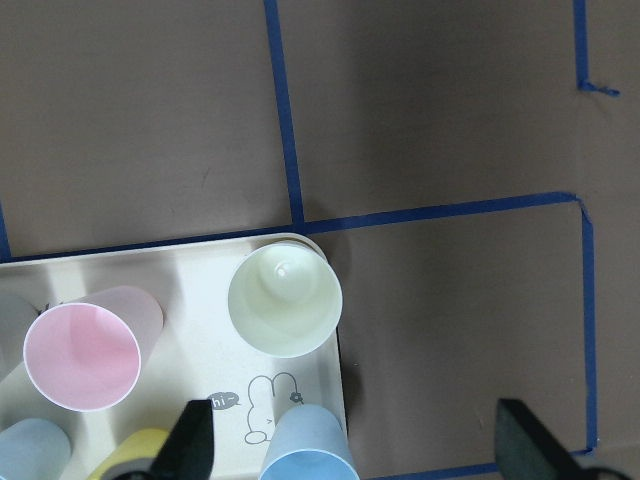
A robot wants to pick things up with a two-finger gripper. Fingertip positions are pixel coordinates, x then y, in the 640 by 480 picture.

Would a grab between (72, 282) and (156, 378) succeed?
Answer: Yes

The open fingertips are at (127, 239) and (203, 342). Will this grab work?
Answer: No

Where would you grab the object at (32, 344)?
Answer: [[54, 295], [143, 387]]

